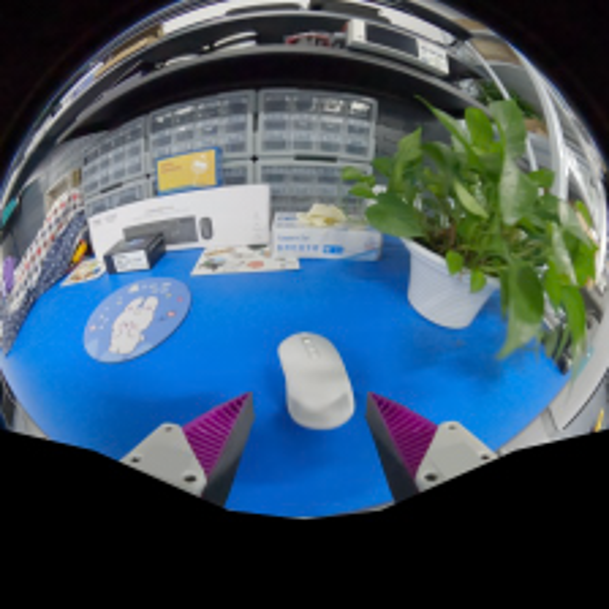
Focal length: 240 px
the mouse seen at (x=319, y=384) physical width: 57 millimeters
distant one of the mouse seen at (x=319, y=384), the dark box: the dark box
true distance the potted plant seen at (x=471, y=221) to the dark box seen at (x=142, y=251): 560 millimeters
